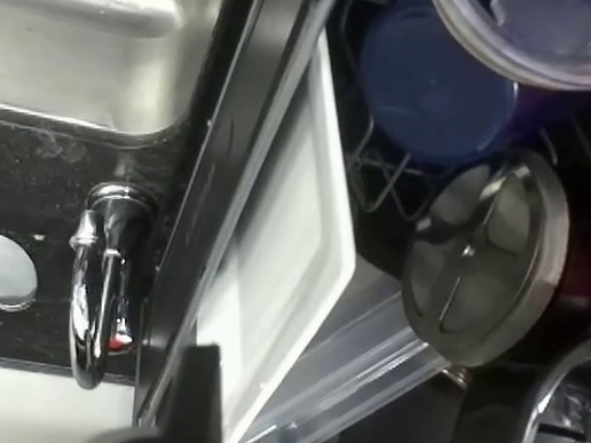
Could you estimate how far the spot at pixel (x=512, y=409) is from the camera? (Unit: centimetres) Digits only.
33.1
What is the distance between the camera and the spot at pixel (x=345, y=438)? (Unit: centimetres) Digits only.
52.2
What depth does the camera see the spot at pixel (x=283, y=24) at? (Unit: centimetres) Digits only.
30.9
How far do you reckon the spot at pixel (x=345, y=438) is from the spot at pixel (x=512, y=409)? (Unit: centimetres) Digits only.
20.9
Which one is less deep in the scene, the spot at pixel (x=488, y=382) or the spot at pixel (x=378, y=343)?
spot at pixel (x=488, y=382)
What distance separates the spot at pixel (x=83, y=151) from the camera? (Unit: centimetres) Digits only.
57.3
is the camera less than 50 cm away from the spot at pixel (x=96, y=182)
no
